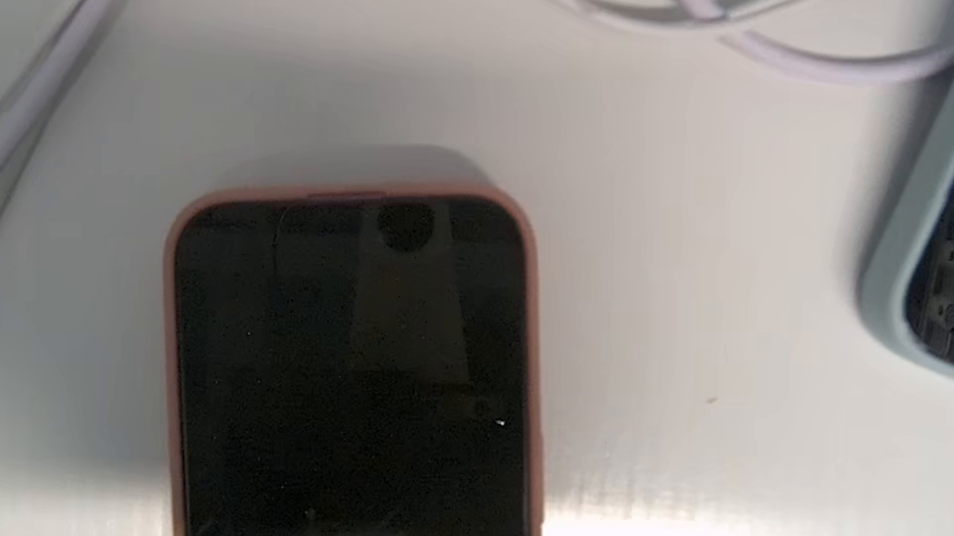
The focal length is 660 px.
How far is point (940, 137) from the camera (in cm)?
12.5
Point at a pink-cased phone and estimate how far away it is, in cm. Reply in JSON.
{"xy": [353, 427], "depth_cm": 12.7}
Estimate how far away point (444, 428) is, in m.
0.127
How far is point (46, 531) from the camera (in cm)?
13.8
